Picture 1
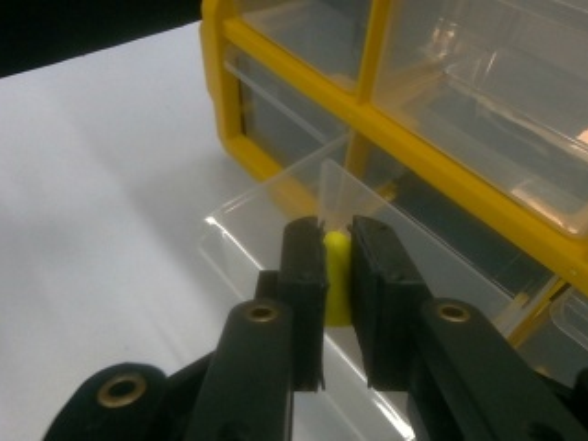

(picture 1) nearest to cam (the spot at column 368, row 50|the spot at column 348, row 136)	spot at column 368, row 50
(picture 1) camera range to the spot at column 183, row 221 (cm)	31
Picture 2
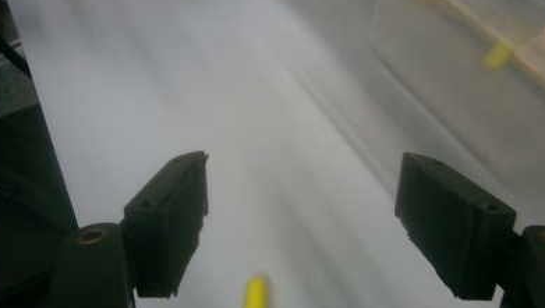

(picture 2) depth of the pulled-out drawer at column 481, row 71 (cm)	21
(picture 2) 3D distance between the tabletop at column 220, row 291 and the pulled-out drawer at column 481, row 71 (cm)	22
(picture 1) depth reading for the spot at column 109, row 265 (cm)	28
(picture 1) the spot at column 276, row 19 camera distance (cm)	24
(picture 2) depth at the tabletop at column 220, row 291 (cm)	16
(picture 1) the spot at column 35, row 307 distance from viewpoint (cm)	26
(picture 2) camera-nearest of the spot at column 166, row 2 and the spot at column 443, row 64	spot at column 443, row 64
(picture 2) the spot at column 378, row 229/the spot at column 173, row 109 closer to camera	spot at column 378, row 229
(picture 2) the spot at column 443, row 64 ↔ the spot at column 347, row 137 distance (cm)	9
